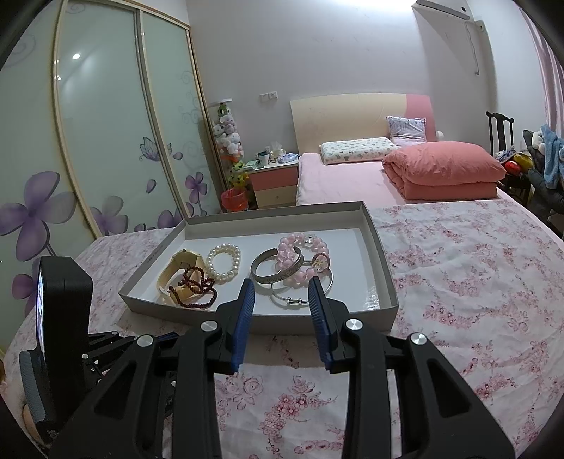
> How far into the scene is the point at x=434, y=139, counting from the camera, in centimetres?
Roughly 170.4cm
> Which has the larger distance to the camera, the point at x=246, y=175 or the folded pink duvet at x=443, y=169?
The point at x=246, y=175
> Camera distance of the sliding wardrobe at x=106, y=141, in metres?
Roughly 0.857m
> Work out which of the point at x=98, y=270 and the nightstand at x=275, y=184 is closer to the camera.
The point at x=98, y=270
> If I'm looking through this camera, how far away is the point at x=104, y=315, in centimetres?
Roughly 23.3cm
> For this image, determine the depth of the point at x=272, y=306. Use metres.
Roughly 0.221m
